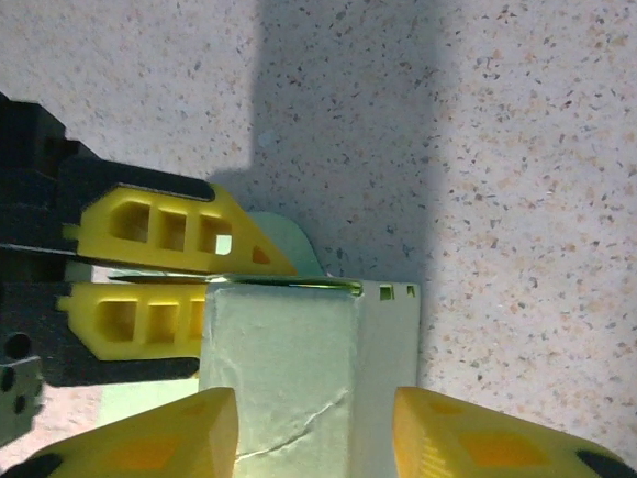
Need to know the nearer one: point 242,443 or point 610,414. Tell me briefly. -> It's point 242,443.
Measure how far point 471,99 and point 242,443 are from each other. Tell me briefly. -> I get 6.5 inches.
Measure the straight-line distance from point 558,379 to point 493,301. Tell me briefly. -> Roughly 1.5 inches.
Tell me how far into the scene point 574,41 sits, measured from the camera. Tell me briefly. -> Roughly 7.0 inches from the viewpoint.
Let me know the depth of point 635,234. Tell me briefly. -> Depth: 6.6 inches.
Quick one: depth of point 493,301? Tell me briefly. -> Approximately 7.2 inches.
